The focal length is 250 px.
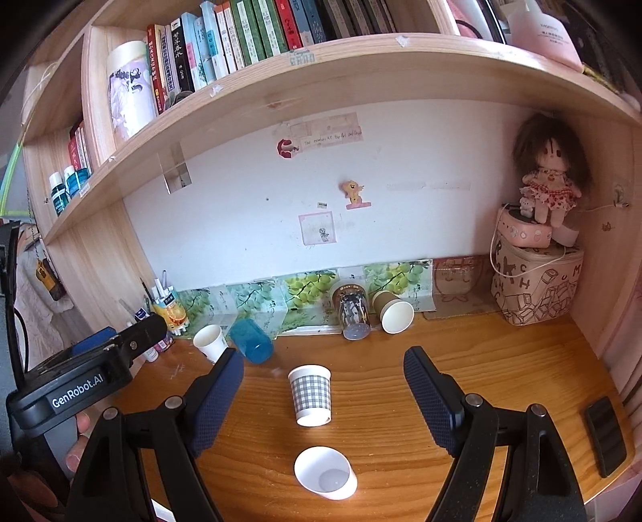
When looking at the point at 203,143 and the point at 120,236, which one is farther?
the point at 120,236

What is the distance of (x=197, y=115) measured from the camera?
0.557ft

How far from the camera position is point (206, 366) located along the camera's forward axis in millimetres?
529

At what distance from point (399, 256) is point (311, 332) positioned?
26.3 centimetres

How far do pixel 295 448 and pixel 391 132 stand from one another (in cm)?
58.0

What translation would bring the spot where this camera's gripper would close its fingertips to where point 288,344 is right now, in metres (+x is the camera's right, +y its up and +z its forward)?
(-0.083, -0.102, 0.418)

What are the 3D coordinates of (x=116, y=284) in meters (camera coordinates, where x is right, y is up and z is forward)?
(-0.589, -0.003, 0.513)

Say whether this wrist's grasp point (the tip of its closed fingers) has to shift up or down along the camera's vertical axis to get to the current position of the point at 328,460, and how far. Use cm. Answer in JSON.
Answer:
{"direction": "down", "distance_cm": 19.4}

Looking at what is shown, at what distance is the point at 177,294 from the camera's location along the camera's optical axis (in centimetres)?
69.7

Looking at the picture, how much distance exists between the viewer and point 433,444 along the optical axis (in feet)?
0.931

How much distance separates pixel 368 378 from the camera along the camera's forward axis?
16.68 inches

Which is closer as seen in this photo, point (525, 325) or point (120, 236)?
point (525, 325)

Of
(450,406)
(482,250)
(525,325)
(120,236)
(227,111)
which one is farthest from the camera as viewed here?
(120,236)

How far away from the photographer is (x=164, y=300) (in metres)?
0.596

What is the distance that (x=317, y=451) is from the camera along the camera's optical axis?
247 mm

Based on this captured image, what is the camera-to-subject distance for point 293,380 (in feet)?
1.264

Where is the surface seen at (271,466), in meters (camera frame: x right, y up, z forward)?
(-0.085, -0.290, 0.306)

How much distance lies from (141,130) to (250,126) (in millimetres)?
309

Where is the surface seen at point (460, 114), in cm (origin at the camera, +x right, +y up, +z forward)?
(26.3, 32.8, 34.2)

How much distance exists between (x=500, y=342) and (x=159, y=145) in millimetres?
646

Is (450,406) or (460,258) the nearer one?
(450,406)

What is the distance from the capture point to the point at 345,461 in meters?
0.233

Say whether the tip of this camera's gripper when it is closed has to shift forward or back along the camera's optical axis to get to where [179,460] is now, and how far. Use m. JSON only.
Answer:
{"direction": "back", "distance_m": 0.083}

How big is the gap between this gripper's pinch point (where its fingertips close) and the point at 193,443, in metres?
0.084

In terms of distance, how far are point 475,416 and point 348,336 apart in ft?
1.463

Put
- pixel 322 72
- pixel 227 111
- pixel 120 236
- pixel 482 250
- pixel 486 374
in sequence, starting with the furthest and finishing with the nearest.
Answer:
pixel 120 236 > pixel 482 250 > pixel 486 374 > pixel 227 111 > pixel 322 72

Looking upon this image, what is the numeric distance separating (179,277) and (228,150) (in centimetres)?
41.6
